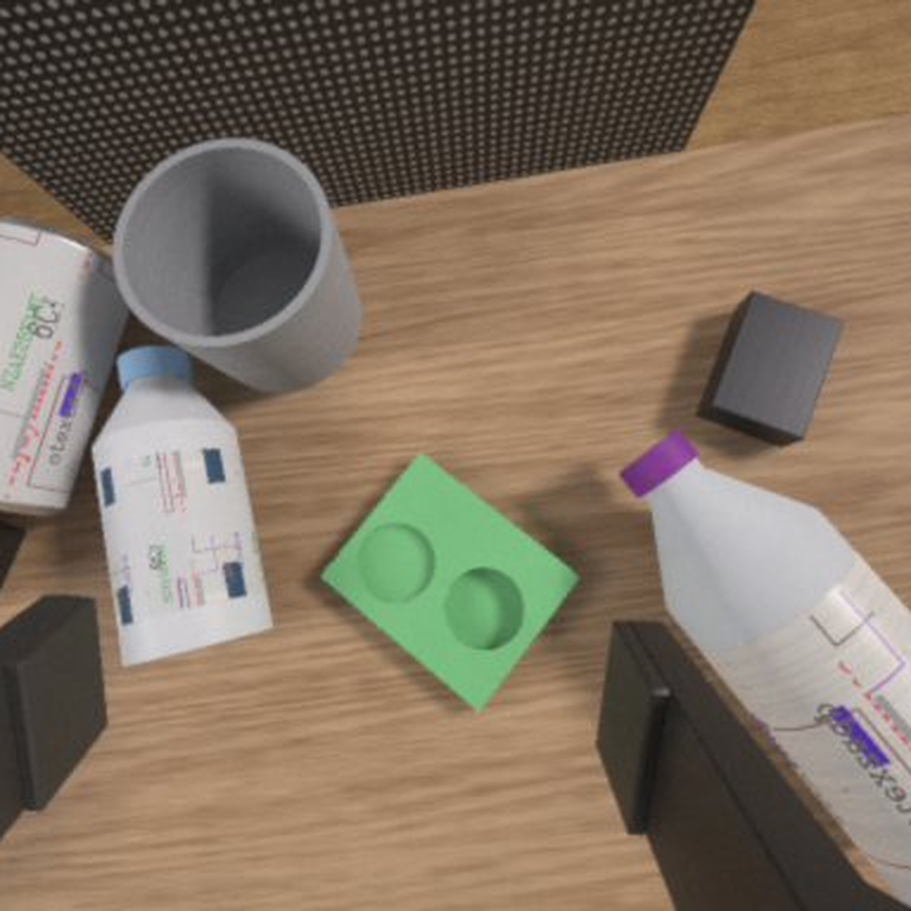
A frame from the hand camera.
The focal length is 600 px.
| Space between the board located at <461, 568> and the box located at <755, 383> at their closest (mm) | 93 |
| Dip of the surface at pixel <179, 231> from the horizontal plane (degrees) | 87 |
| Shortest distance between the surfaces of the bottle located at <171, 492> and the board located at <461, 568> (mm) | 24 |
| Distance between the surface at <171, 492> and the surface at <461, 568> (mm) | 125 |
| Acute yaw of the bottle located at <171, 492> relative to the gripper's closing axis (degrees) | 73 |
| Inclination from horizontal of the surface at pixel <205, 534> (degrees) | 42 |
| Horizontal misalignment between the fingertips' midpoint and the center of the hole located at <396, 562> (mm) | 26 |
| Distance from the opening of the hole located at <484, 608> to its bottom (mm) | 11 |
